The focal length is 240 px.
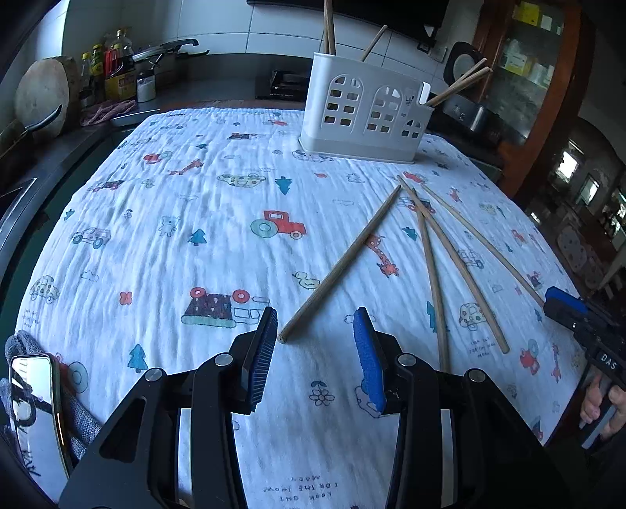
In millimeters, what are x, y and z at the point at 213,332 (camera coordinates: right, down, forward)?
(-62, 48, 132)

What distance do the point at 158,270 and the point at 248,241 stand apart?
0.07m

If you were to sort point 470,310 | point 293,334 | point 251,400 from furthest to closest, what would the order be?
point 470,310 → point 293,334 → point 251,400

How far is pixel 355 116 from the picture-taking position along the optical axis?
11.20 inches

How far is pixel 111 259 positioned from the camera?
144mm

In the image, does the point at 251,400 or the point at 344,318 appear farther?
the point at 344,318

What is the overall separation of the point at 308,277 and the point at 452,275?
0.453 ft

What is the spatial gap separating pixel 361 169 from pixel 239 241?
205mm

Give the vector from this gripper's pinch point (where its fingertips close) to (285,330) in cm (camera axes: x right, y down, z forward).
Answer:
(-1.8, 1.2, 1.0)

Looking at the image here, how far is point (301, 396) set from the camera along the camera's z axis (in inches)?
4.61

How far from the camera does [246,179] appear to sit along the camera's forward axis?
243 mm

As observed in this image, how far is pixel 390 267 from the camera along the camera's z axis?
19.6 cm

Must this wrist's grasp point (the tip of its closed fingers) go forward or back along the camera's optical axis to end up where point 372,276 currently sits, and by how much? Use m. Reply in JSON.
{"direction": "forward", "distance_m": 0.056}

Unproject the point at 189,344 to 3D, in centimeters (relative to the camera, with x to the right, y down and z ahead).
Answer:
(-7.5, 5.4, 12.3)

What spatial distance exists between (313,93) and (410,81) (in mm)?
136

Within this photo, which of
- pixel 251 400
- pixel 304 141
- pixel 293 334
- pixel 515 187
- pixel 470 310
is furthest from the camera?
pixel 515 187

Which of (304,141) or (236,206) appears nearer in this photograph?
(236,206)

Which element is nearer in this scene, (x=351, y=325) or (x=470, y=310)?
(x=351, y=325)

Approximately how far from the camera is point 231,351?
81mm

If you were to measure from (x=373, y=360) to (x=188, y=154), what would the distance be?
0.32 metres

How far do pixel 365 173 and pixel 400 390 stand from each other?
0.29 meters

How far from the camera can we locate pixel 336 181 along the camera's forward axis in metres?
0.27

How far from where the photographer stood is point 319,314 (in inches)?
6.10

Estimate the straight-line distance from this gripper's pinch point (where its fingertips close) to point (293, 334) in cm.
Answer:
2.3

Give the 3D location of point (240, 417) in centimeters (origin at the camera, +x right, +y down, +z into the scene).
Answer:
(-4.0, 8.7, 10.2)

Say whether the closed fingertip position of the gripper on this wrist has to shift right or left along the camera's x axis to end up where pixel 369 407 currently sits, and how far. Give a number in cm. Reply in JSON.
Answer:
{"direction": "right", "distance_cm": 3.2}

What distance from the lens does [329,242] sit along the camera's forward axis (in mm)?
201
